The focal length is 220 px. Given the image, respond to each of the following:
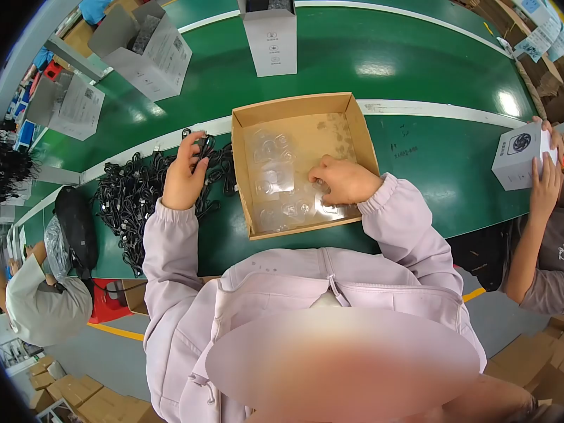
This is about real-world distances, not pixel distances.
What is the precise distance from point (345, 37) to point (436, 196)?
486mm

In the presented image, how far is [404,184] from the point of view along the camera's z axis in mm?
299

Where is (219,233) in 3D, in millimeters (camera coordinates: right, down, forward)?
(-129, 44, 436)

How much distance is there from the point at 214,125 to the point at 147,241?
0.279 m

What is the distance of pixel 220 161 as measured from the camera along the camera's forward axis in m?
0.419

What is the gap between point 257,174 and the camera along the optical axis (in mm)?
416

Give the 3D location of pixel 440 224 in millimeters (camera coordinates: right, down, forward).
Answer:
(349, 29, 386)

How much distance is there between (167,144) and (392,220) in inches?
19.29

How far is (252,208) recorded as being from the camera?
0.421m

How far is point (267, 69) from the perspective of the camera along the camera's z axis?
409 millimetres

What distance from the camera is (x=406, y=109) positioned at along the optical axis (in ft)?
1.332

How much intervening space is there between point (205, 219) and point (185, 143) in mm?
184

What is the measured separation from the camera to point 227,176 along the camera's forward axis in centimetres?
42.1

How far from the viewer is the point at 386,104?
16.16 inches

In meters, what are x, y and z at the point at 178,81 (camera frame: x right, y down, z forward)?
(-0.275, -0.335, 0.443)

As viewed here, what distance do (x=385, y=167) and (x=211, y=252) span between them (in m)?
0.406

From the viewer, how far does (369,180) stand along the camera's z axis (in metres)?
0.299

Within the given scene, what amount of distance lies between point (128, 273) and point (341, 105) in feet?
2.133
